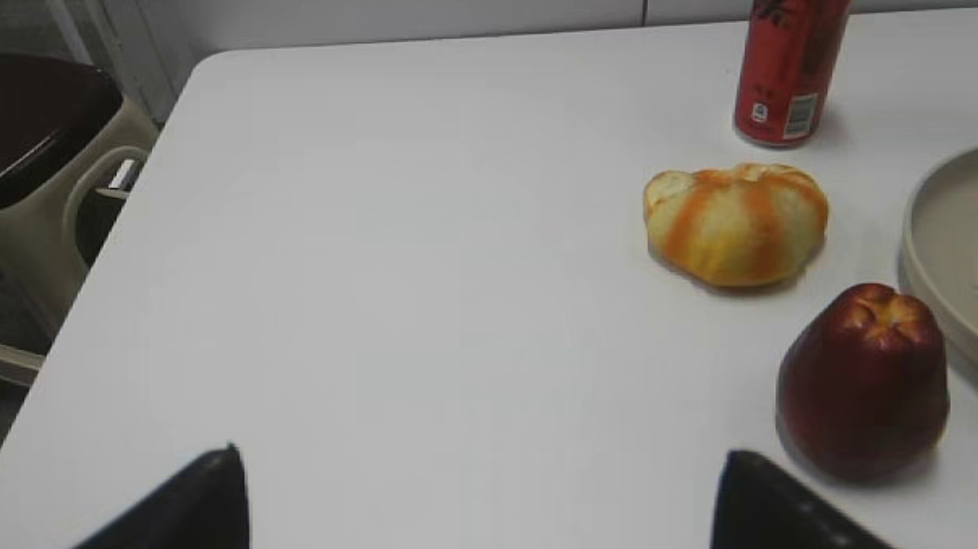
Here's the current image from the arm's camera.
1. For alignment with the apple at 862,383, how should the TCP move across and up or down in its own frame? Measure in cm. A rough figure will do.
16 to the right / 8 down
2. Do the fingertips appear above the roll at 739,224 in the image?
no
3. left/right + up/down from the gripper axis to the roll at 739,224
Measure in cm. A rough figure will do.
14 to the right / 4 down
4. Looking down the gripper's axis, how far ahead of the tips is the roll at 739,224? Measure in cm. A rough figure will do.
31
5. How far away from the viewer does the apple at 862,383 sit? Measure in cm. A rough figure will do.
33
